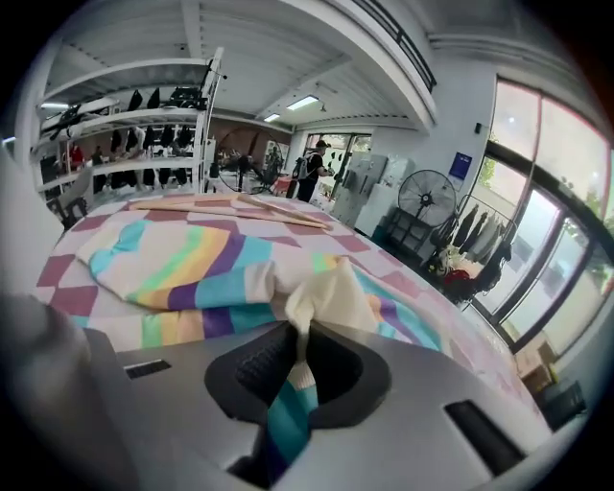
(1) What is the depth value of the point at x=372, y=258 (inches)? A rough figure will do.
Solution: 11 inches.
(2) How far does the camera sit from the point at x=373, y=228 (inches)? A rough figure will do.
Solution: 102 inches.
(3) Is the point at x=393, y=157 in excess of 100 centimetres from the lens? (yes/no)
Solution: Yes.
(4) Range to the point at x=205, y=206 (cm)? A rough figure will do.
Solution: 27 centimetres.
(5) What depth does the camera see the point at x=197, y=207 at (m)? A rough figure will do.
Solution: 0.25 metres.
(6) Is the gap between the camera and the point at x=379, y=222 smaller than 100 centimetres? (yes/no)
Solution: No.
